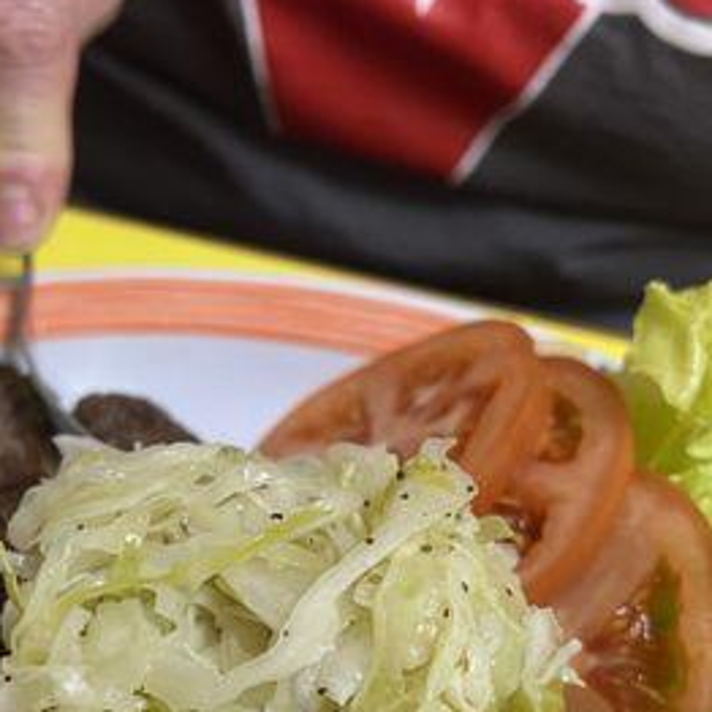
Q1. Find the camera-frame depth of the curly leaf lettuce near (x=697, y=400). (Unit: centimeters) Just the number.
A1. 51.6

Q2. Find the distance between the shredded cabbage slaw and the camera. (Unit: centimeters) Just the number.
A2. 43.5

